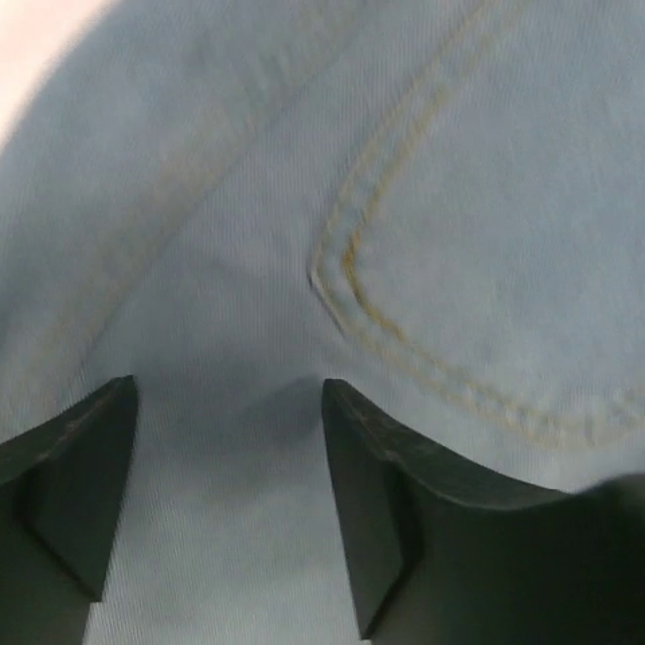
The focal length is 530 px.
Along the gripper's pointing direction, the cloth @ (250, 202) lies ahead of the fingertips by 0.029 meters.
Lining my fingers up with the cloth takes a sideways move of 0.007 meters right.
